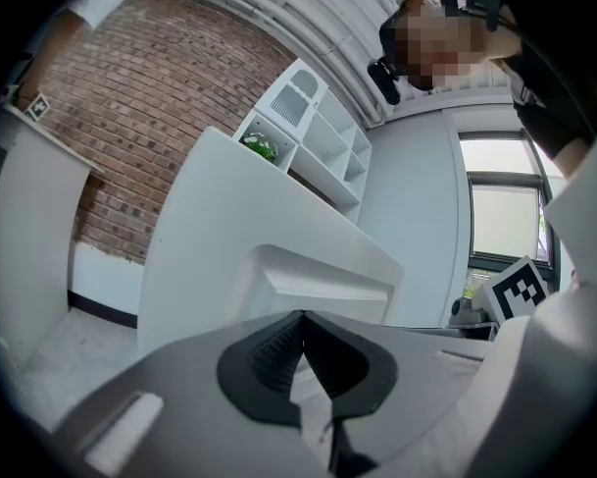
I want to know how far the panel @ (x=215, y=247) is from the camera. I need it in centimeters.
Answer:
The camera is 8.5 cm from the panel @ (x=215, y=247).
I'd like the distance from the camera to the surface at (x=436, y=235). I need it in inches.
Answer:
About 36.2 in from the camera.
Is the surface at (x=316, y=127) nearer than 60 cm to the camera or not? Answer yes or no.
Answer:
No
